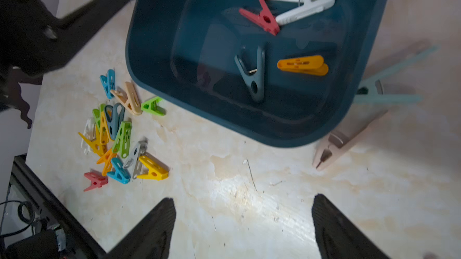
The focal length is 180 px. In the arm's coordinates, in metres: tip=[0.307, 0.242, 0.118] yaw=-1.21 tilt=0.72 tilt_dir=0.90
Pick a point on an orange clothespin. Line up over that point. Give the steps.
Orange clothespin: pixel (311, 64)
Spot straight below the gripper: (285, 171)
Error right in the picture ≈ 0.033 m
Error up in the picture ≈ 0.099 m
Picture right, in the arm's axes = (cos(yaw), sin(yaw)) = (cos(-1.21), sin(-1.21)) = (0.353, -0.936)
Picture up, in the arm's axes = (-sin(yaw), cos(yaw)) = (0.936, 0.353)
Move = error right × picture right + error up × picture up = 0.033 × (0.353, -0.936) + 0.099 × (0.936, 0.353) = (0.104, 0.004) m
New position = tip + move = (0.307, 0.242) + (0.104, 0.004) = (0.411, 0.246) m
Length of the move = √(0.104² + 0.004²) = 0.104 m
Lined up to begin with (within 0.02 m)? 0.104 ≥ 0.02, so no
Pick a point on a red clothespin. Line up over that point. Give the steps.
Red clothespin: pixel (264, 20)
Spot straight below the gripper: (285, 171)
Error right in the picture ≈ -0.016 m
Error up in the picture ≈ 0.159 m
Picture right, in the arm's axes = (cos(yaw), sin(yaw)) = (cos(-1.21), sin(-1.21)) = (0.353, -0.936)
Picture up, in the arm's axes = (-sin(yaw), cos(yaw)) = (0.936, 0.353)
Move = error right × picture right + error up × picture up = -0.016 × (0.353, -0.936) + 0.159 × (0.936, 0.353) = (0.143, 0.071) m
New position = tip + move = (0.307, 0.242) + (0.143, 0.071) = (0.450, 0.313) m
Length of the move = √(0.143² + 0.071²) = 0.160 m
Lined up to begin with (within 0.02 m)? 0.160 ≥ 0.02, so no
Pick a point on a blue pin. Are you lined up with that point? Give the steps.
Blue pin: pixel (120, 175)
Spot straight below the gripper: (285, 171)
Error right in the picture ≈ -0.279 m
Error up in the picture ≈ -0.028 m
Picture right, in the arm's axes = (cos(yaw), sin(yaw)) = (cos(-1.21), sin(-1.21)) = (0.353, -0.936)
Picture up, in the arm's axes = (-sin(yaw), cos(yaw)) = (0.936, 0.353)
Move = error right × picture right + error up × picture up = -0.279 × (0.353, -0.936) + (-0.028) × (0.936, 0.353) = (-0.125, 0.251) m
New position = tip + move = (0.307, 0.242) + (-0.125, 0.251) = (0.182, 0.493) m
Length of the move = √((-0.125)² + 0.251²) = 0.280 m
Lined up (within 0.02 m)? 0.280 ≥ 0.02, so no
